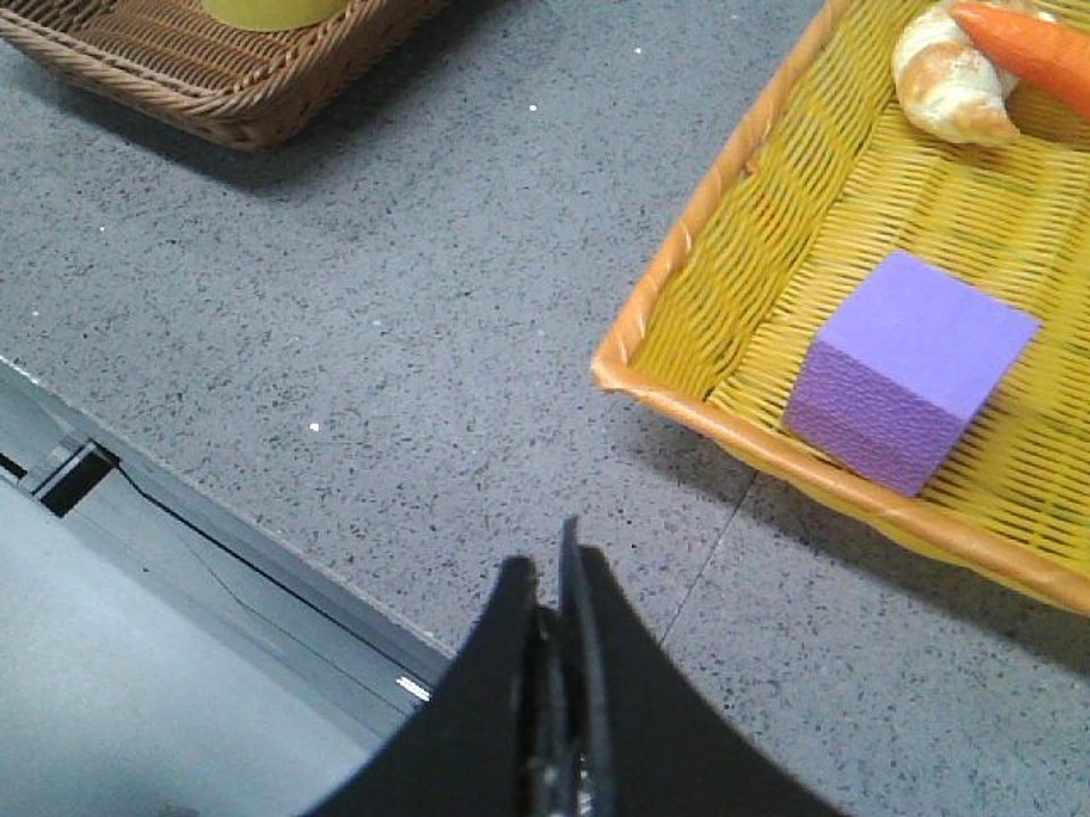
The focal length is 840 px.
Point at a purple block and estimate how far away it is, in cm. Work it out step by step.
Location: (917, 348)
Edge pixels: (833, 317), (971, 416)
Span in the image = √((971 − 833)² + (416 − 317)²) = 170 px
Actual span ≈ 5.8 cm
Distance from the camera = focal length × actual span ÷ span in the image = 840 × 5.8 ÷ 170 = 28.7 cm
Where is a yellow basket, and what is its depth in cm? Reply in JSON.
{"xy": [823, 182], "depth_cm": 42.7}
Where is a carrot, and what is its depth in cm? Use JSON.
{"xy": [1043, 51], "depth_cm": 40.6}
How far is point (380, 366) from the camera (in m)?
0.393
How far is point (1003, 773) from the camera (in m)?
0.289
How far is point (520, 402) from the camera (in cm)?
38.0
